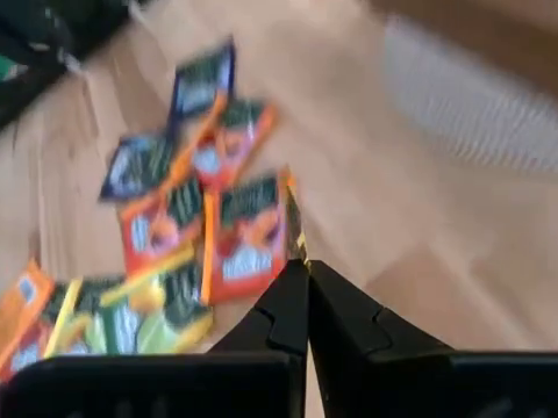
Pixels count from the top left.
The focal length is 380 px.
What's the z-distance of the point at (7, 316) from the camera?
12.0 inches
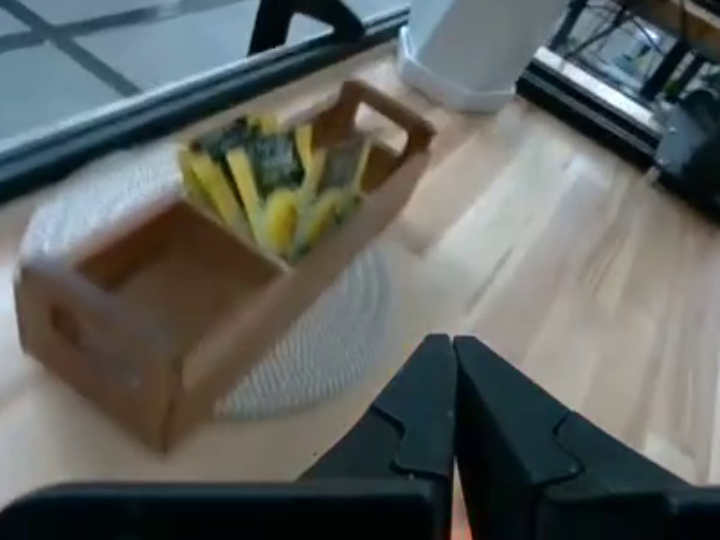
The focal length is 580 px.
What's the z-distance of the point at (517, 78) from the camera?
22.2 inches
